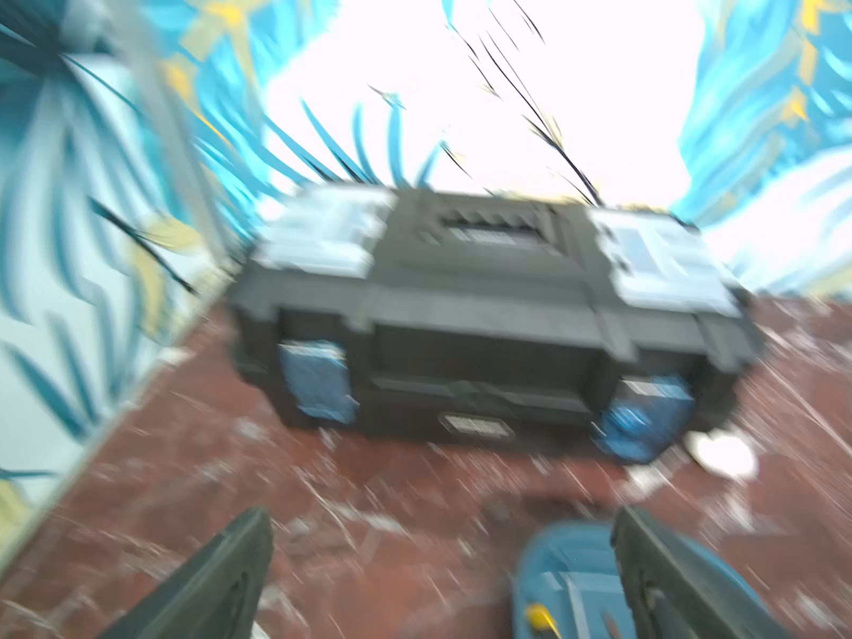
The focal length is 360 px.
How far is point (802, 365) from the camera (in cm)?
46.9
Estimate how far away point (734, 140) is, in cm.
47.3
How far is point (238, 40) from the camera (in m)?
0.43
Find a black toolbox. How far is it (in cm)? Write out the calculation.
Location: (483, 321)
Opposite edges: (228, 292), (760, 351)
Apparent size = sqrt((760 - 228)**2 + (351 - 292)**2) = 535 px
True size ~ 37.4 cm
Distance = focal length * true size / apparent size = 360 * 37.4 / 535 = 25.2 cm
